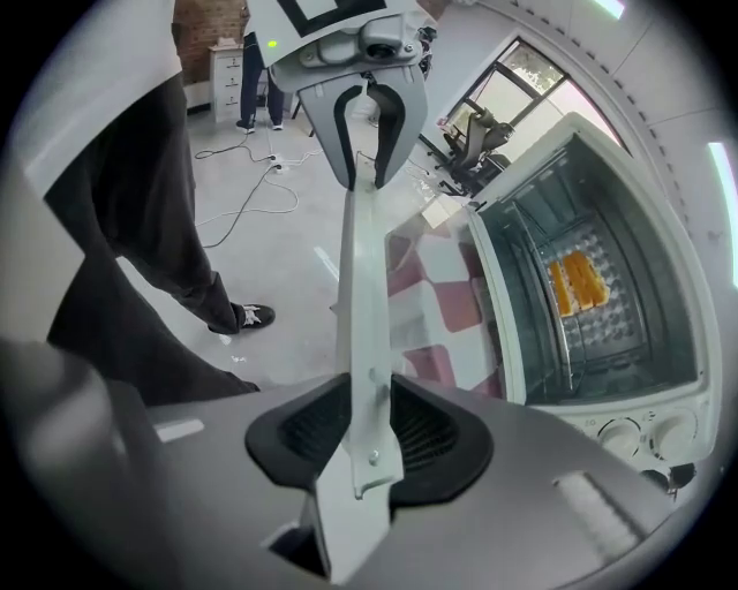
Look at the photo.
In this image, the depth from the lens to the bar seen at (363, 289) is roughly 13 cm.
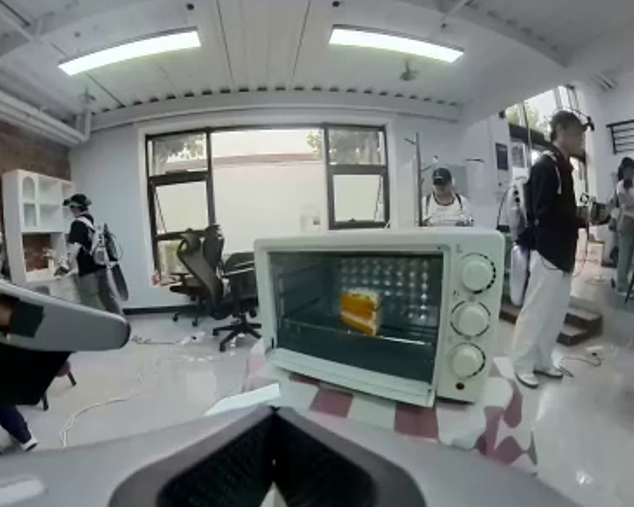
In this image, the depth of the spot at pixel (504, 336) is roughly 230 cm.
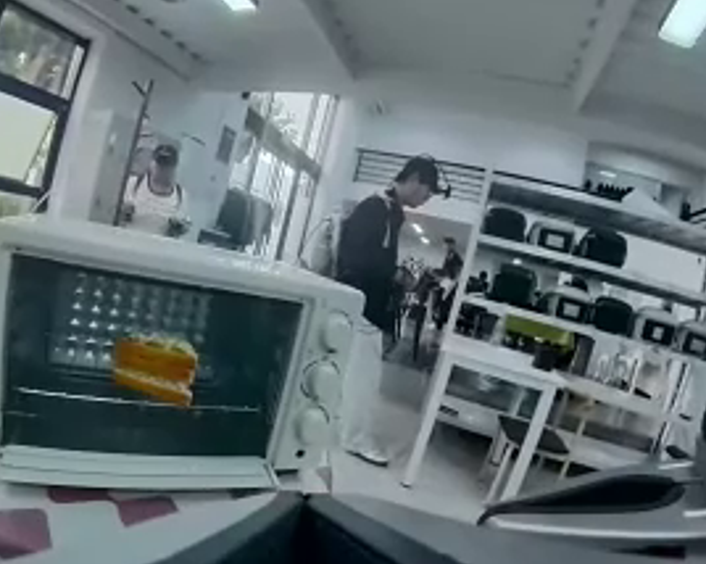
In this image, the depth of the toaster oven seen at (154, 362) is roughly 42 cm.
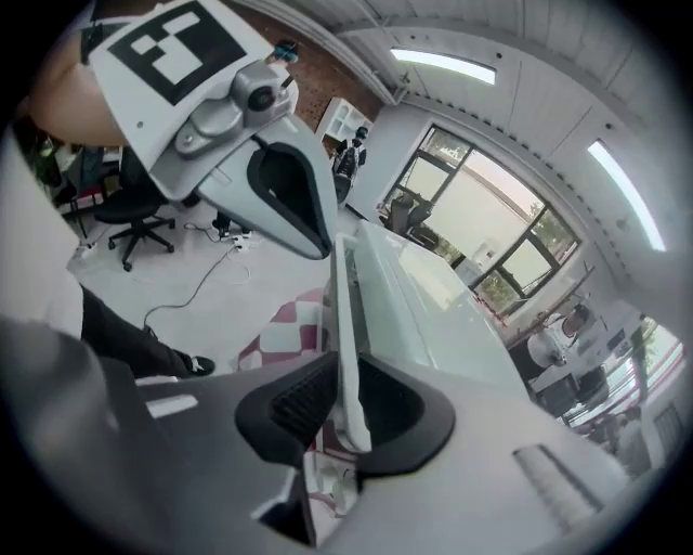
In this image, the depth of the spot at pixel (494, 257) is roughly 227 cm.
